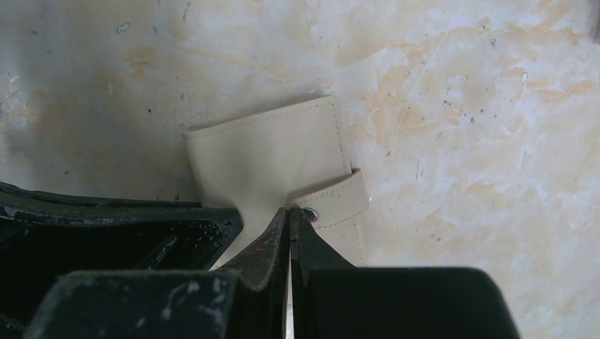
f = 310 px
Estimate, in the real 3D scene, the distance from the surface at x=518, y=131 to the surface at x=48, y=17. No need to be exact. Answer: The distance separating the surface at x=518, y=131 and the surface at x=48, y=17 is roughly 251 mm.
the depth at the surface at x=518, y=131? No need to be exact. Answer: The surface at x=518, y=131 appears at a camera distance of 186 mm.
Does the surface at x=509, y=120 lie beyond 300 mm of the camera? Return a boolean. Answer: False
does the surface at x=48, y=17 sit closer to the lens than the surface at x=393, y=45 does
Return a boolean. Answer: True
